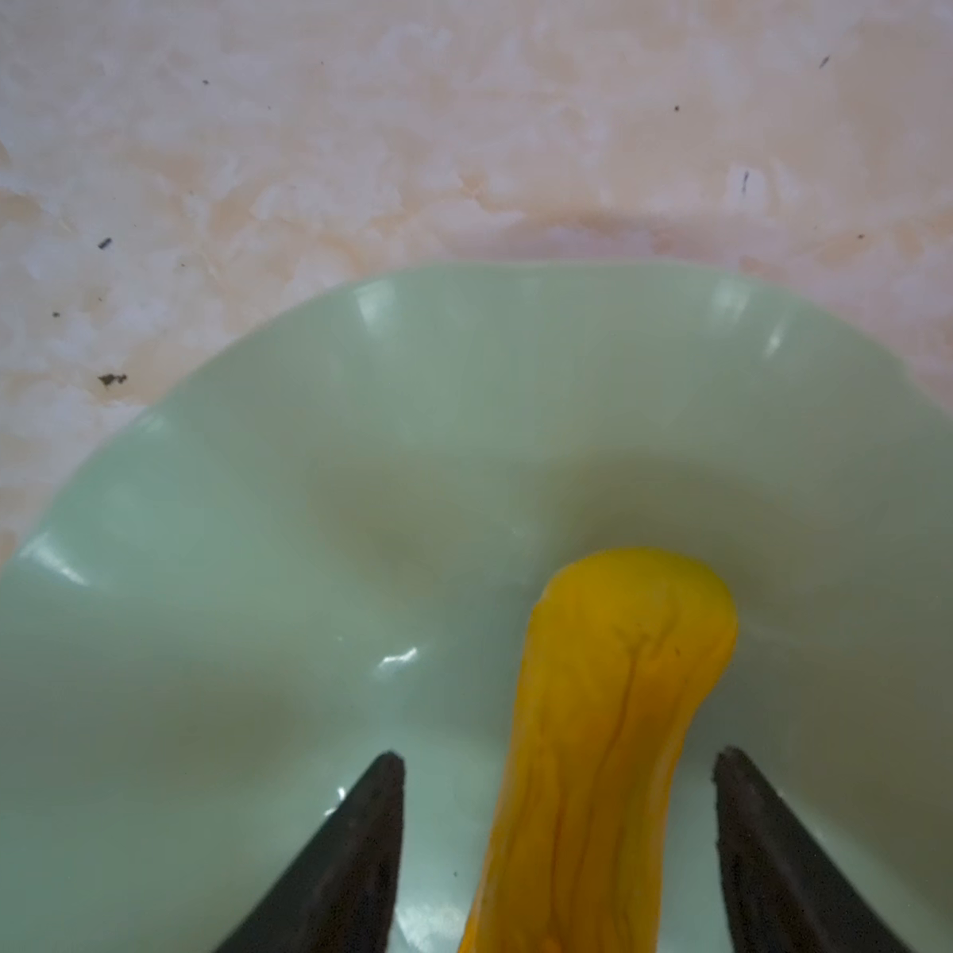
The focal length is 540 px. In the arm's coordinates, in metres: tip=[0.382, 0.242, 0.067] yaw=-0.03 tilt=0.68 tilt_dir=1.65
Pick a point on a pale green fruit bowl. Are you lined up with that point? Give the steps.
Pale green fruit bowl: at (255, 610)
Going straight down, the gripper lands at: (554, 765)
Offset right in the picture ≈ -0.068 m
Offset up in the picture ≈ 0.027 m
Picture right, in the arm's axes = (cos(yaw), sin(yaw)) = (cos(-0.03), sin(-0.03)) = (1.000, -0.030)
Picture up, in the arm's axes = (-sin(yaw), cos(yaw)) = (0.030, 1.000)
Move = offset right × picture right + offset up × picture up = -0.068 × (1.000, -0.030) + 0.027 × (0.030, 1.000) = (-0.067, 0.029) m
New position = tip + move = (0.382, 0.242) + (-0.067, 0.029) = (0.315, 0.271) m
Length of the move = √((-0.067)² + 0.029²) = 0.073 m
Lined up (within 0.02 m)? 0.073 ≥ 0.02, so no
